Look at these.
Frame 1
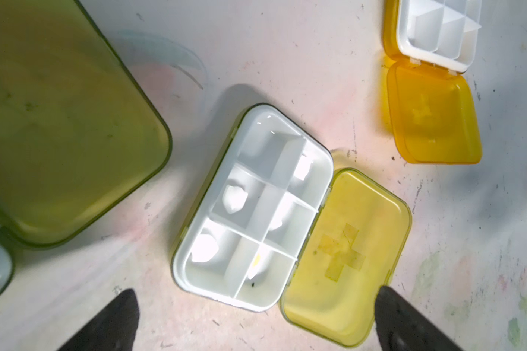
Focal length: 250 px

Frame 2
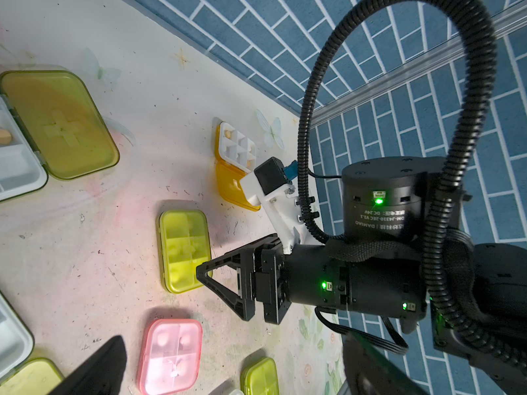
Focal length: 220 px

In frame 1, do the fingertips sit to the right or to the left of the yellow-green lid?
left
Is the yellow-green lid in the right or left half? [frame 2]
left
